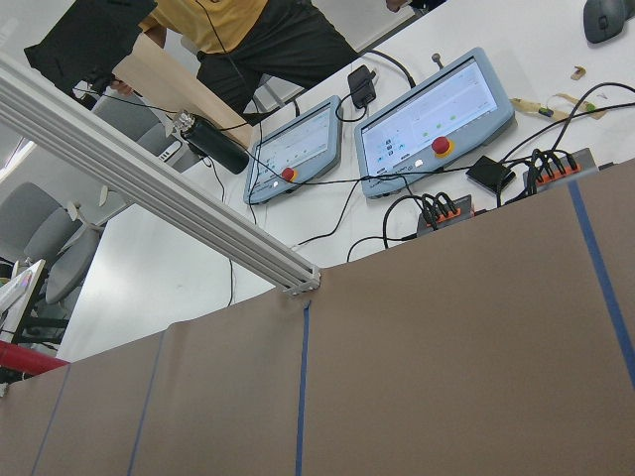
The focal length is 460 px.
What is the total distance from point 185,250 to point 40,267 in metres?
1.264

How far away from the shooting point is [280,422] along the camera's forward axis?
0.645 meters

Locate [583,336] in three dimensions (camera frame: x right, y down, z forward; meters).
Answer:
(0.262, 0.099, 0.452)

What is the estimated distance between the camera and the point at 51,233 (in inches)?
112.29

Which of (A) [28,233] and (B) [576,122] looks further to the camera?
(A) [28,233]

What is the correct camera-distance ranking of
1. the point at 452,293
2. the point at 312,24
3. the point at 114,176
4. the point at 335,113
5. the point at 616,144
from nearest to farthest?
the point at 114,176
the point at 452,293
the point at 616,144
the point at 335,113
the point at 312,24

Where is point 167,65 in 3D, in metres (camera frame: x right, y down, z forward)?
(-0.391, -0.440, 1.183)

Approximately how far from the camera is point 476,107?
792 mm

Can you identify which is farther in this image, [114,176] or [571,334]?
[114,176]

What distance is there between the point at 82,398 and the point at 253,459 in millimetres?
604

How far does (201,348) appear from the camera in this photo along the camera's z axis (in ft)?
2.771

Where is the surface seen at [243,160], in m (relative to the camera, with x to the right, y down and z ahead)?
(-0.212, -0.216, 1.293)

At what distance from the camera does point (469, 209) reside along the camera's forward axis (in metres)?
0.707

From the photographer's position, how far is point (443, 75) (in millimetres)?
885

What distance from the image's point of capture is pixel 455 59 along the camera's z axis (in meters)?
0.929

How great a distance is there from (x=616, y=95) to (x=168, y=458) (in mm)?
899

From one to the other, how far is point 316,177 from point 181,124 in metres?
0.419

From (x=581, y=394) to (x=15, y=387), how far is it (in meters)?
1.488

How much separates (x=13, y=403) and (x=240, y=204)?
0.865 metres

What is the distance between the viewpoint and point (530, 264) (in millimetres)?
522

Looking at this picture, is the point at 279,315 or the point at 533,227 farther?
the point at 279,315

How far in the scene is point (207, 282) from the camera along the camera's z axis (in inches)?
44.87

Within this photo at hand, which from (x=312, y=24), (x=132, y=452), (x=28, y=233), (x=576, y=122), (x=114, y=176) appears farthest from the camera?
(x=28, y=233)
